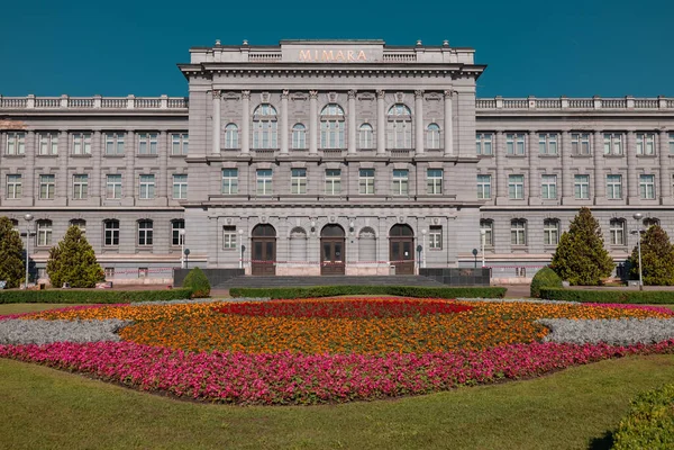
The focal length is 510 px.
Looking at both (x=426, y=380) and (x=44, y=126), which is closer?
(x=426, y=380)

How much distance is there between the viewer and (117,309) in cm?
2153

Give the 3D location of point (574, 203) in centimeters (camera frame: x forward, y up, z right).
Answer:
(5097, 220, 2391)

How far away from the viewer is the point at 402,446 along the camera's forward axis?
7.60m

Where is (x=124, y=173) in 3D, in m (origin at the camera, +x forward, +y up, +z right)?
(50.38, 5.08, -21.17)

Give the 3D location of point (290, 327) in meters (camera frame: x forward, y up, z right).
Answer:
(16.75, -3.40, -1.54)

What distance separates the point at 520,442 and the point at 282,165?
40.1 meters

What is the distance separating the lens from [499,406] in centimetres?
930

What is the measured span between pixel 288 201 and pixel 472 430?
37.7m

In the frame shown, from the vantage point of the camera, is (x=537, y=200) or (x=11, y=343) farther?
(x=537, y=200)

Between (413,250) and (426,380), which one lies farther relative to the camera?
(413,250)

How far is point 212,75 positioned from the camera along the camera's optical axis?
153 ft

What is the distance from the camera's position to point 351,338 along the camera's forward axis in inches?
586

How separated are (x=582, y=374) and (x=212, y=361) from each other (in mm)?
8469

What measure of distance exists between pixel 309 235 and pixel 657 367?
3450 cm

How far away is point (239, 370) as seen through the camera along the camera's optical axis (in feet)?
35.2

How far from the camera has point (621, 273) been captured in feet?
162

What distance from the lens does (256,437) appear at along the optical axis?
26.4 feet

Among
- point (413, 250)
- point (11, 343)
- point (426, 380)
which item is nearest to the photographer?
point (426, 380)

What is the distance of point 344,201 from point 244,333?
30.1m

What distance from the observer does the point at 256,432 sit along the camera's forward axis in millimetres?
8234

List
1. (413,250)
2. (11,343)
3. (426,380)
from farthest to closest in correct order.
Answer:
(413,250) → (11,343) → (426,380)

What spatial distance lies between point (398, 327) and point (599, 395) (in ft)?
24.1
